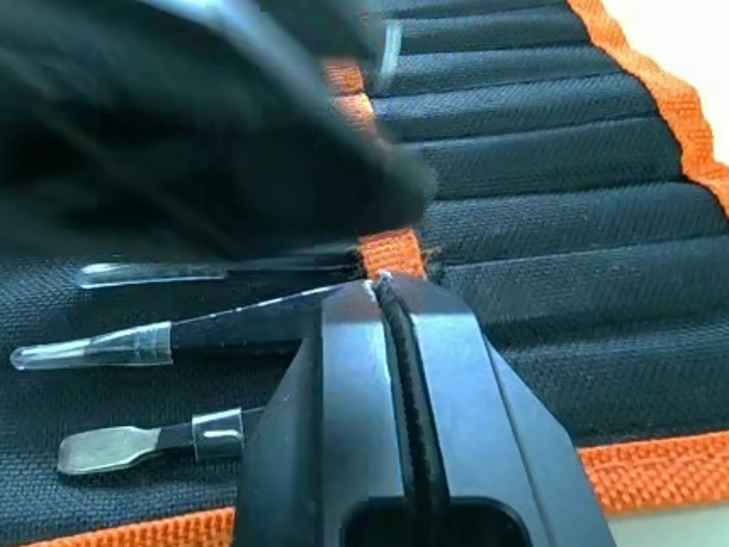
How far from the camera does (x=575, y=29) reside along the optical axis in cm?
15.8

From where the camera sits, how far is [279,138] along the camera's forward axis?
64 mm

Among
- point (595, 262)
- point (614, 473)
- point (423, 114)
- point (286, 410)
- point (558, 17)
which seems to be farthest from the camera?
point (558, 17)

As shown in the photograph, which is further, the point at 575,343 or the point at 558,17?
the point at 558,17

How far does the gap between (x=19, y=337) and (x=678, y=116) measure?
5.06 inches

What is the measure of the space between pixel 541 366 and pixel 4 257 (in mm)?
93

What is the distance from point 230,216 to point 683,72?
117 mm

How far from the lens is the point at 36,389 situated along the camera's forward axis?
0.329ft

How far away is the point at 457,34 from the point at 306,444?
121 millimetres

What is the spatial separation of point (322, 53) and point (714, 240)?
0.08 m

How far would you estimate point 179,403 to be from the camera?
10.0 cm

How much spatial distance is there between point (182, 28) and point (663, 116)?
10.9 centimetres

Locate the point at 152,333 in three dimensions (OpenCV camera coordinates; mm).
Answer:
(-34, 10, 106)

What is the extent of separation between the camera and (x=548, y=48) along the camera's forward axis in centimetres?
15.3

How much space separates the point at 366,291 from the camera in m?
0.10

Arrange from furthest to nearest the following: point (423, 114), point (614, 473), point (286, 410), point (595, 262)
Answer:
point (423, 114), point (595, 262), point (614, 473), point (286, 410)

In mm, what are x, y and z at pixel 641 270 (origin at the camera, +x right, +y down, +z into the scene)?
(46, 0, 113)

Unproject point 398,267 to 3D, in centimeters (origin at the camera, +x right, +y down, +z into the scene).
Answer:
(0.6, -0.1, 11.2)

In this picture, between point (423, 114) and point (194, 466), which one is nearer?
point (194, 466)

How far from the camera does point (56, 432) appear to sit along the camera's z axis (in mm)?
97

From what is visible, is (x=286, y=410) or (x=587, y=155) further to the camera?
(x=587, y=155)

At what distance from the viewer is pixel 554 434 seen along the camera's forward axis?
0.219 ft

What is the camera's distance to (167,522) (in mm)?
86
